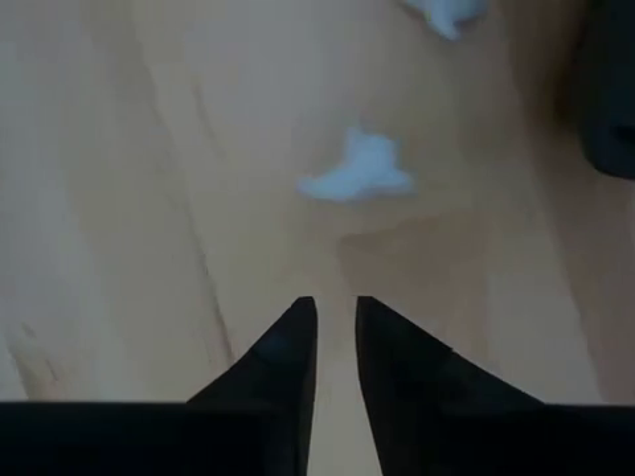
For pointing at the white ghost, the required shift in the wrist image is up.
The lateral offset of the white ghost from the gripper fingertips is 0.4 in right.
